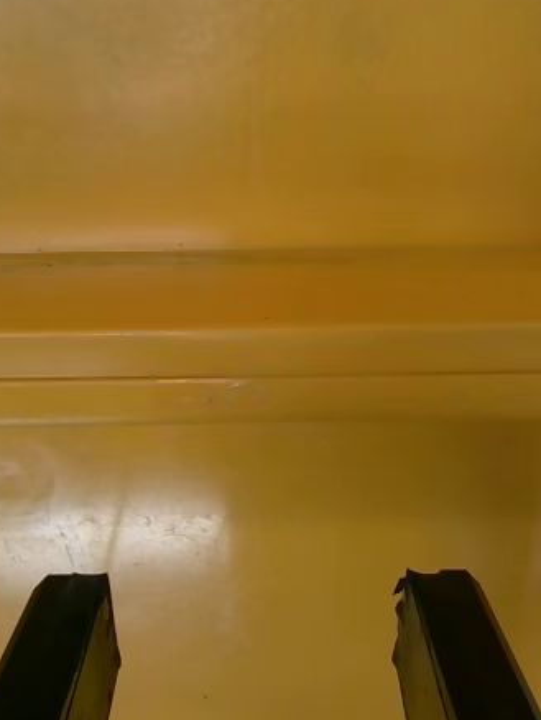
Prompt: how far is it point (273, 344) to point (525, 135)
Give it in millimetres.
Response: Approximately 121 mm.

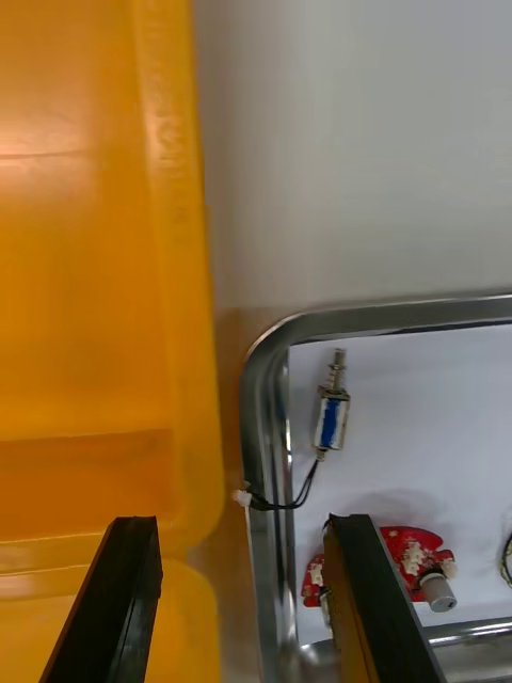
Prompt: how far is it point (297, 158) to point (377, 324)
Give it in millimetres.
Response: Approximately 83 mm.

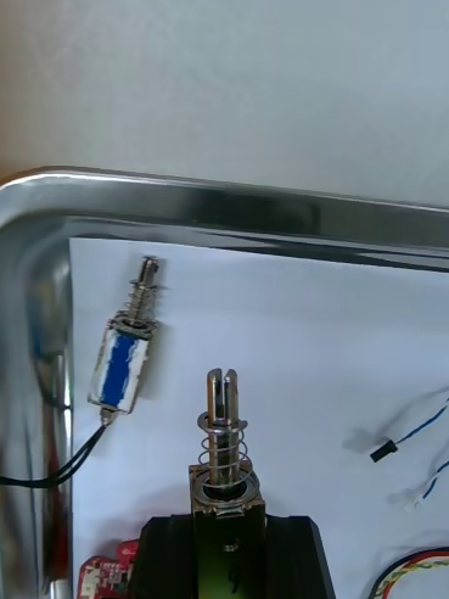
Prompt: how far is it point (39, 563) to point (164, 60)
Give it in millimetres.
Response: Approximately 189 mm.

